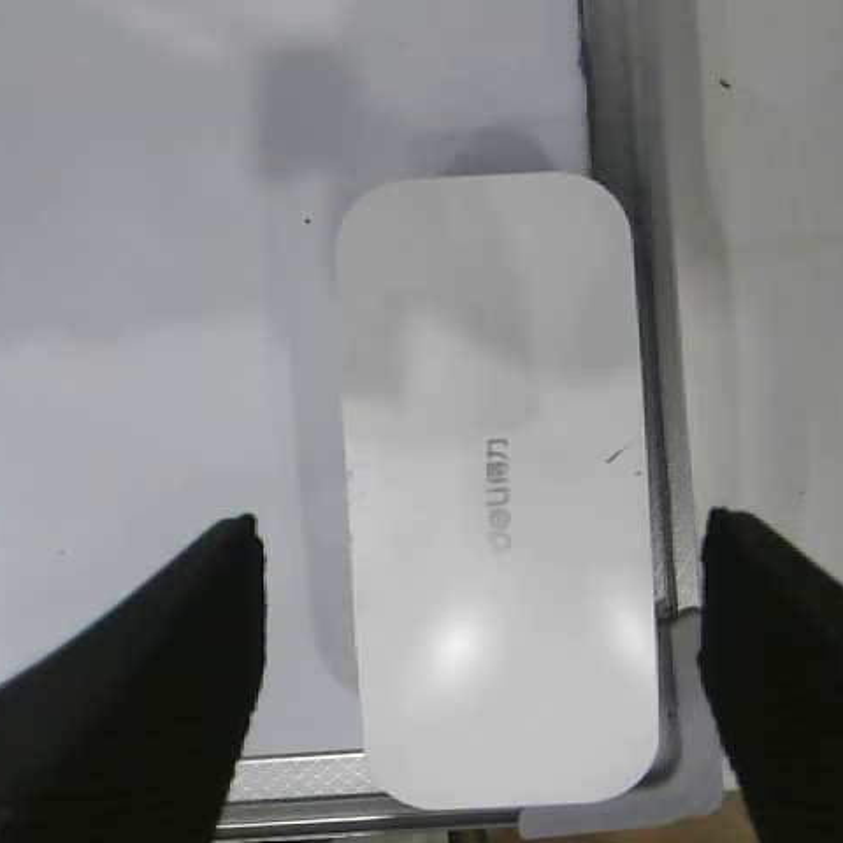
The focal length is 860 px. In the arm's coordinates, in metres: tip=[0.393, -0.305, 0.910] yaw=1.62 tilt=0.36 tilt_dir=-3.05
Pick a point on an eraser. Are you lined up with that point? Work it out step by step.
Eraser: at (494, 485)
Where the gripper would land: (477, 501)
Error right in the picture ≈ 0.004 m
Error up in the picture ≈ 0.003 m
Picture right, in the arm's axes = (cos(yaw), sin(yaw)) = (cos(1.62), sin(1.62)) = (-0.049, 0.999)
Picture up, in the arm's axes = (-sin(yaw), cos(yaw)) = (-0.999, -0.049)
Move = error right × picture right + error up × picture up = 0.004 × (-0.049, 0.999) + 0.003 × (-0.999, -0.049) = (-0.003, 0.004) m
Goal = tip + move = (0.393, -0.305) + (-0.003, 0.004) = (0.390, -0.301) m
Length of the move = √((-0.003)² + 0.004²) = 0.005 m
Lined up (within 0.02 m)? 0.005 < 0.02, so yes
